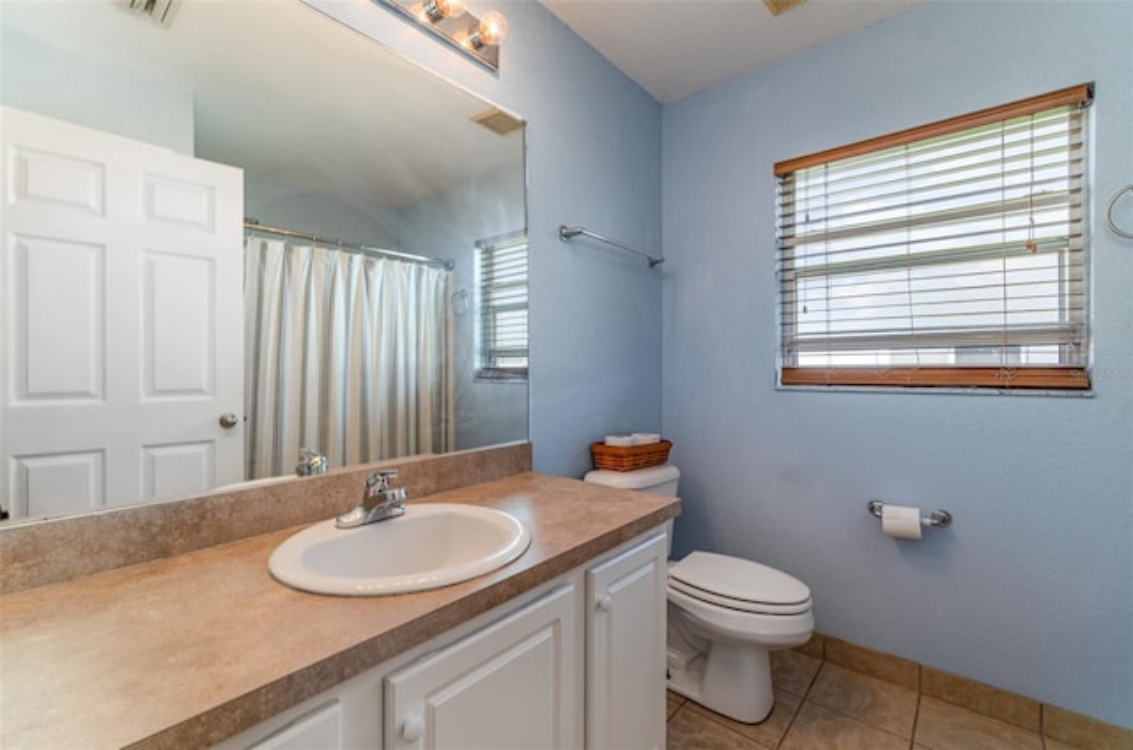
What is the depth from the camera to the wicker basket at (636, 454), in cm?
181.6
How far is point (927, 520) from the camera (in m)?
1.613
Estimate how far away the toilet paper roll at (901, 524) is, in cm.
161.8
